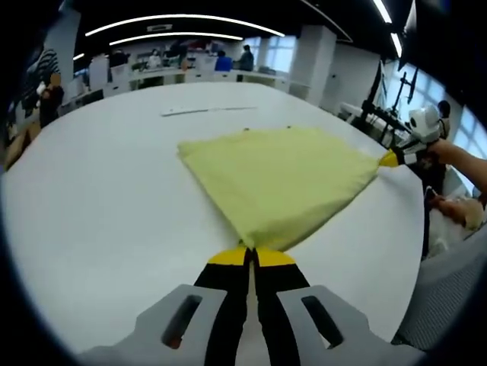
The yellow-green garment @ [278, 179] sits 19.4 centimeters from the camera.
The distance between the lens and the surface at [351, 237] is 15.4 centimeters.
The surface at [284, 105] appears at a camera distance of 58.0 centimeters.
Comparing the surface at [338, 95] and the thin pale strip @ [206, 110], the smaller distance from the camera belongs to the thin pale strip @ [206, 110].
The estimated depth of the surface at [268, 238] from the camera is 13.2 centimeters.
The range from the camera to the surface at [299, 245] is 14.1 centimeters.
